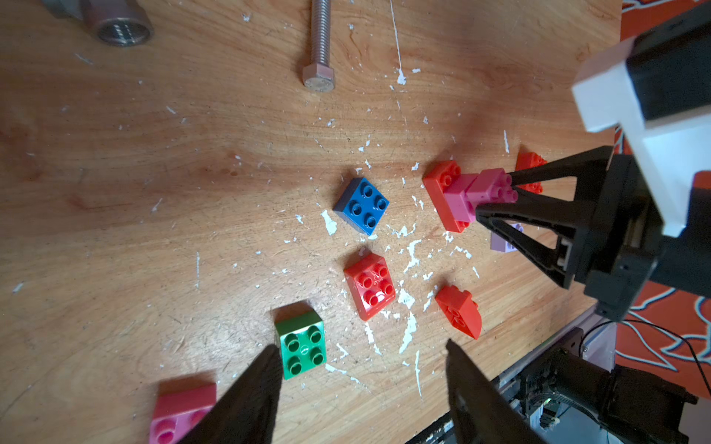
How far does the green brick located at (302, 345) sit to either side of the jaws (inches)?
1.6 in to the left.
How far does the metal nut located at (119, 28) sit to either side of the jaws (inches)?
4.8 in to the left.
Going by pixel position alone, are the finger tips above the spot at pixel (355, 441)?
Yes.
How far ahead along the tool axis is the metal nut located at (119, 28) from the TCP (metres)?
0.089 m.
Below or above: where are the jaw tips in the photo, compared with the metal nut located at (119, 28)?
Below.
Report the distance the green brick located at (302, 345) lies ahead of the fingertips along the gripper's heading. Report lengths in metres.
0.056 m.
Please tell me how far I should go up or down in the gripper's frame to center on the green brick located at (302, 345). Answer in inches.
2.7 in down.
